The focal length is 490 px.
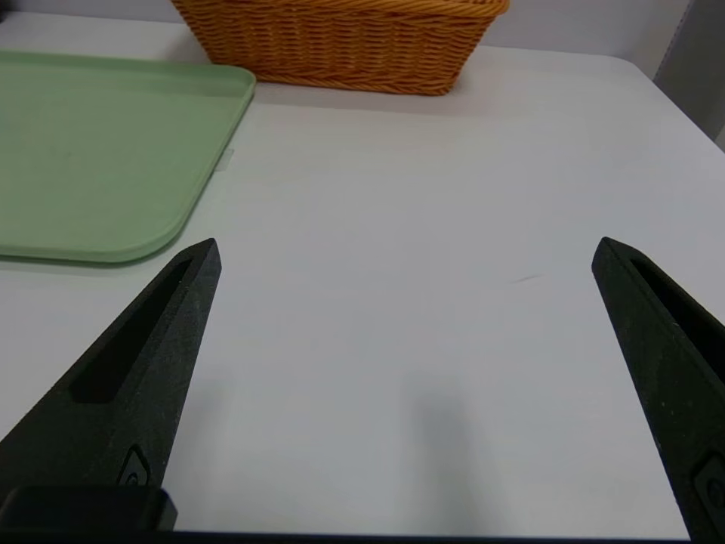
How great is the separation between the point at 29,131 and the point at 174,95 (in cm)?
11.4

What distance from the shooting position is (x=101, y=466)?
0.064 m

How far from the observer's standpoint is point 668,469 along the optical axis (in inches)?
3.39

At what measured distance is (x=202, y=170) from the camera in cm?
33.3

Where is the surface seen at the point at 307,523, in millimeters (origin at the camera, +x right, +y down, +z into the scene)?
(-19, 89, 172)

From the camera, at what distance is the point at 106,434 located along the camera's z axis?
6.6 centimetres

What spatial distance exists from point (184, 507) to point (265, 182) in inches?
8.44

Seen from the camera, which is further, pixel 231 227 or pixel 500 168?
pixel 500 168

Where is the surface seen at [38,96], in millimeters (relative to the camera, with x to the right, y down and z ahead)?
(-272, -147, 408)

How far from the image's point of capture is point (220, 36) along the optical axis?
421 mm

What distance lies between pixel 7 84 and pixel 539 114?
468mm

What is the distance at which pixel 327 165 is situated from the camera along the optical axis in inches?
13.89

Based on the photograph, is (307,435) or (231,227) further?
(231,227)

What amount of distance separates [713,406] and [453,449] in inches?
5.21

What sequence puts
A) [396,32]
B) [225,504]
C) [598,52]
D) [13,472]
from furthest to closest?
1. [598,52]
2. [396,32]
3. [225,504]
4. [13,472]

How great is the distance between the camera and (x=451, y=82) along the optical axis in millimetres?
447

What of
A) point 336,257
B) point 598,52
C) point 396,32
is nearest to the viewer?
point 336,257

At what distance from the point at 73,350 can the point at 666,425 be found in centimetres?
23.0

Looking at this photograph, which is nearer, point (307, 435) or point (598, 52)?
point (307, 435)

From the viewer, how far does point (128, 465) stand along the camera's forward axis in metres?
0.071

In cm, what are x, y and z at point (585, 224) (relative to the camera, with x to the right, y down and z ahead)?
(14.5, -3.1, 31.7)

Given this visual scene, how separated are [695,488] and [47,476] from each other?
9.5 centimetres

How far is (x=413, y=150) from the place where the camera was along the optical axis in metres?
0.375
